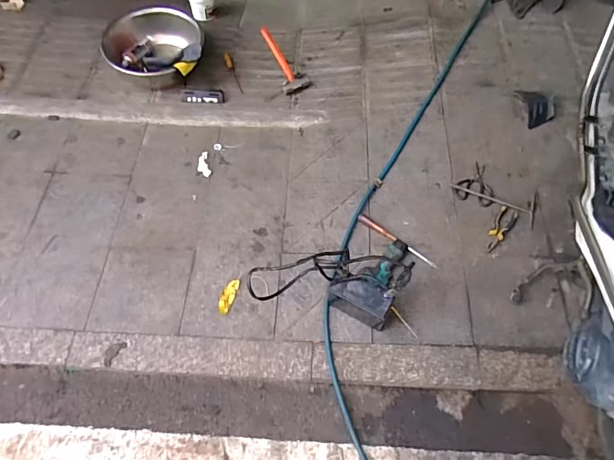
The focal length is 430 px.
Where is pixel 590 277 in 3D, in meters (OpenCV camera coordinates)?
(0.676, 0.114, 1.016)

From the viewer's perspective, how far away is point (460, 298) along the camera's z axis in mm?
1302

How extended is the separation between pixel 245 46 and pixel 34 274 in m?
1.237

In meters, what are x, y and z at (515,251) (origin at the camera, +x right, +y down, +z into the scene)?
(0.666, 0.068, 1.361)

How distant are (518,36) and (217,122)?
1.308m

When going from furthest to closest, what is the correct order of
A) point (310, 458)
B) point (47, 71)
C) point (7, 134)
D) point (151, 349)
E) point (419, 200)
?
1. point (47, 71)
2. point (7, 134)
3. point (419, 200)
4. point (151, 349)
5. point (310, 458)

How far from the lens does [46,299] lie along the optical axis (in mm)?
1353

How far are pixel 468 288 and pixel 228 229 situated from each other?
2.650ft

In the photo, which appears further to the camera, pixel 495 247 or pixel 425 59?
pixel 425 59

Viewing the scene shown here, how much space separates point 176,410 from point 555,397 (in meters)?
1.065

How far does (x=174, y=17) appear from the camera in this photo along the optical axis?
1.787 meters

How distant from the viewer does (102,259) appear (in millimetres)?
1413

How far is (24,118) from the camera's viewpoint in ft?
5.477

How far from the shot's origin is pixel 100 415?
3.899 feet

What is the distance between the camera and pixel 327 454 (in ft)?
3.775

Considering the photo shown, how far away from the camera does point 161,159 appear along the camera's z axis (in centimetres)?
162.3

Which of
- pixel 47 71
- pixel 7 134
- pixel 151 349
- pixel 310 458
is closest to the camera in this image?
pixel 310 458

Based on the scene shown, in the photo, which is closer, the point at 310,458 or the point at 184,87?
the point at 310,458

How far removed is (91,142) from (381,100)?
1.130 metres

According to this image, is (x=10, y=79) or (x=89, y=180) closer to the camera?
(x=89, y=180)

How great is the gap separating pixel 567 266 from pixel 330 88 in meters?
1.076

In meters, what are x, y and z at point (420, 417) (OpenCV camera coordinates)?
(0.321, 0.529, 1.203)

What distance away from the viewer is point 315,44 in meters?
1.859
